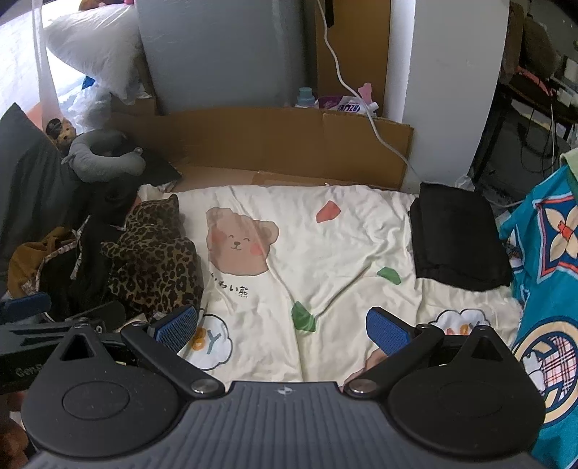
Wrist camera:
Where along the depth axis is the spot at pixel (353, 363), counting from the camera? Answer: Around 45.0 centimetres.
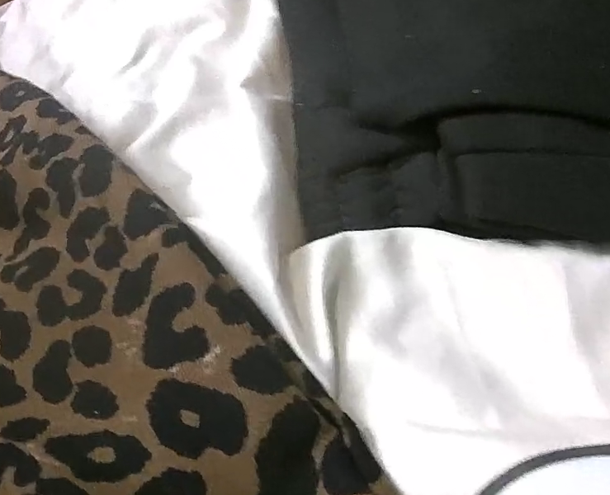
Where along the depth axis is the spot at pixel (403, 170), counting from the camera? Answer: Around 20.2 centimetres.
